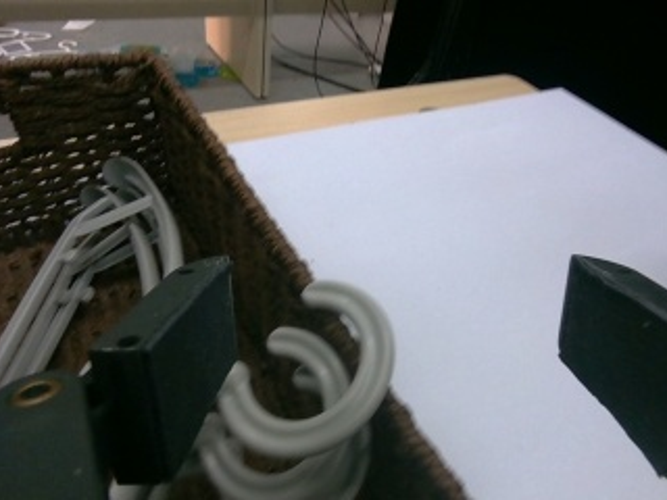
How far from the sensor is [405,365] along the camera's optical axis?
306 millimetres

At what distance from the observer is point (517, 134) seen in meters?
0.568

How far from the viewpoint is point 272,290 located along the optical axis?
8.75 inches

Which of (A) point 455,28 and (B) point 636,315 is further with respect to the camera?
(A) point 455,28

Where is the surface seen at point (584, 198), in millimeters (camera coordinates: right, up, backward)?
(279, 57, -483)

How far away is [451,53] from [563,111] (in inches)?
37.13

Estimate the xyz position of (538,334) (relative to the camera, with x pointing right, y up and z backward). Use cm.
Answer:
(15.9, -6.5, -34.0)

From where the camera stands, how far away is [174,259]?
260 millimetres

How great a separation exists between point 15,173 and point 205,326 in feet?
0.972

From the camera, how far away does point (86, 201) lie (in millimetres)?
340

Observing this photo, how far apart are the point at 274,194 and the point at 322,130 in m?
0.129

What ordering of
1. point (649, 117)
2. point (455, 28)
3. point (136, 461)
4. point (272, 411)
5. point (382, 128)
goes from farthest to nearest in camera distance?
1. point (455, 28)
2. point (649, 117)
3. point (382, 128)
4. point (272, 411)
5. point (136, 461)

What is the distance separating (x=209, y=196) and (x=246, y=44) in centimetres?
173.8

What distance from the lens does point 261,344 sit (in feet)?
0.900

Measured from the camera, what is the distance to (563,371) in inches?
12.52

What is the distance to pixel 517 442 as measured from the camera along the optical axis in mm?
276

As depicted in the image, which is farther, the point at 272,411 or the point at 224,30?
the point at 224,30

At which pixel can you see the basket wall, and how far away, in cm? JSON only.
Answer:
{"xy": [78, 126], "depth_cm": 30.8}
